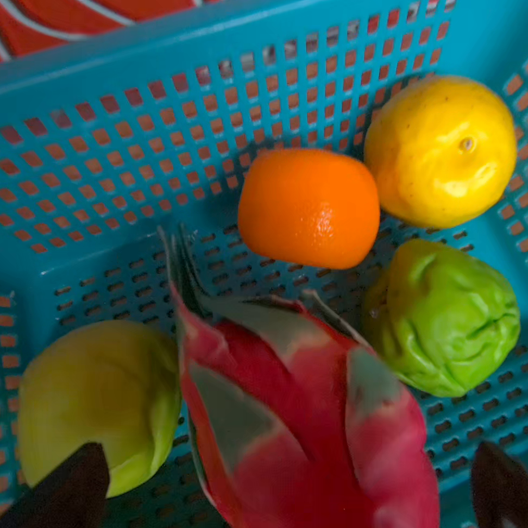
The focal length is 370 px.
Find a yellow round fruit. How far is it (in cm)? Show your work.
Pixel: (440, 151)
Opposite edges: (410, 84), (473, 217)
Span in the image = √((473 - 410)² + (217 - 84)²) = 147 px
True span ≈ 7.1 cm
Distance = focal length × true span / span in the image = 370 × 7.1 / 147 = 17.9 cm
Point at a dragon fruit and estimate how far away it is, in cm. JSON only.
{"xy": [297, 430], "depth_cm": 12.6}
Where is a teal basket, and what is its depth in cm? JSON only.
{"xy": [150, 51], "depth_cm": 15.0}
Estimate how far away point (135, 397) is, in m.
0.15
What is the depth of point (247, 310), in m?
0.16
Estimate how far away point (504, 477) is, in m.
0.08
